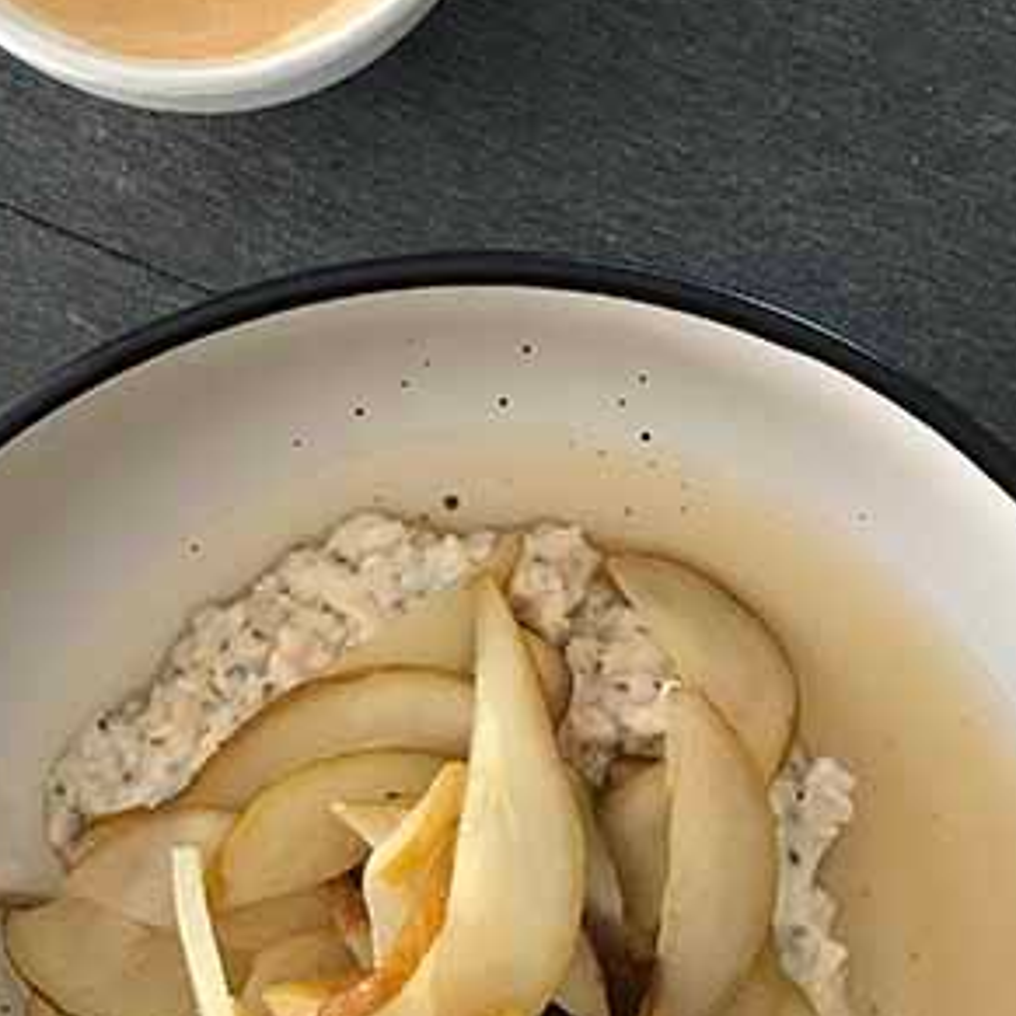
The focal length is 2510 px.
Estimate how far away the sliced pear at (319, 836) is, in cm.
28.5
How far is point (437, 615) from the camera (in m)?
0.292
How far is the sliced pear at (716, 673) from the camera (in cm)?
29.7
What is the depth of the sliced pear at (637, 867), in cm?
28.8
